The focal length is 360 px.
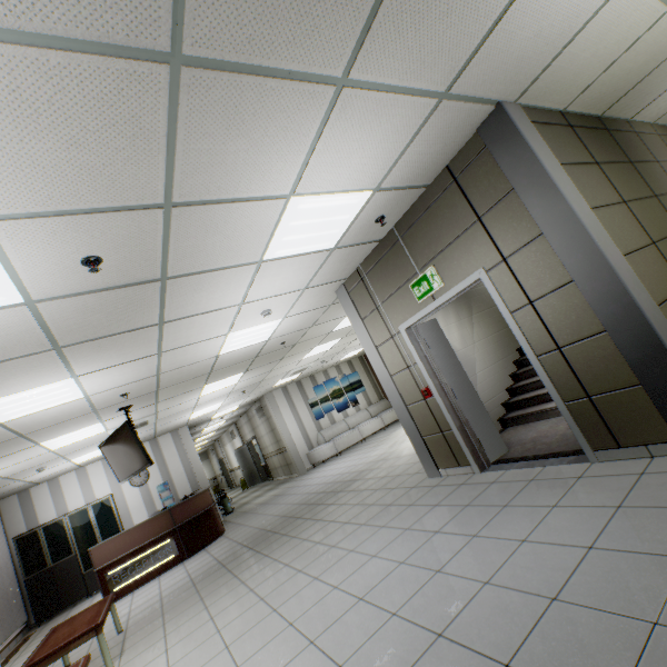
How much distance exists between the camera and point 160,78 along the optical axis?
1758 mm

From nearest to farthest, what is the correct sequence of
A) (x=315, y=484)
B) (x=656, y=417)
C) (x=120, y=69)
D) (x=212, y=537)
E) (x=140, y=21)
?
(x=140, y=21) → (x=120, y=69) → (x=656, y=417) → (x=212, y=537) → (x=315, y=484)

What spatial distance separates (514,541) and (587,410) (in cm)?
144

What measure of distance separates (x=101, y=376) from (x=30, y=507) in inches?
322

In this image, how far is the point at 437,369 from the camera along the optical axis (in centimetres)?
486

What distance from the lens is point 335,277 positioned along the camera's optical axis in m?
5.38

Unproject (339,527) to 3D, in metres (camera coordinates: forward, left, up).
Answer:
(5.06, -0.09, -2.80)

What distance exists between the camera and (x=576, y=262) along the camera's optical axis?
3.04m

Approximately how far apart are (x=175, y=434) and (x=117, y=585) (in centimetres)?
503

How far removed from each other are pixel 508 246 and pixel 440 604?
3087mm

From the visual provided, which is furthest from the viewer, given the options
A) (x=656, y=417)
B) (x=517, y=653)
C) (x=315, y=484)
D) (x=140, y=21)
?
(x=315, y=484)

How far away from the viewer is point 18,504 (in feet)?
31.3

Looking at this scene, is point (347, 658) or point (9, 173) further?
point (347, 658)

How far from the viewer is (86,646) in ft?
17.2

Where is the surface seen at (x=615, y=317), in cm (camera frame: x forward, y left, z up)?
(292, -231, 13)

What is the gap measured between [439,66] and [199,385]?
7013 millimetres

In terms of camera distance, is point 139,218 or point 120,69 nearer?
point 120,69

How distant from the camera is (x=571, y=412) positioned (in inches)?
135

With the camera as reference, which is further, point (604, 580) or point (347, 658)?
point (347, 658)

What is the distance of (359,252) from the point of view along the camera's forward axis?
493cm

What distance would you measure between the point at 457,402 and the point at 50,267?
4567mm

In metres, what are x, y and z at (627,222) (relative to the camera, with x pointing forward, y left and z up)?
(3.45, -2.83, 1.06)

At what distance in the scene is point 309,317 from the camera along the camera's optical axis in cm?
673
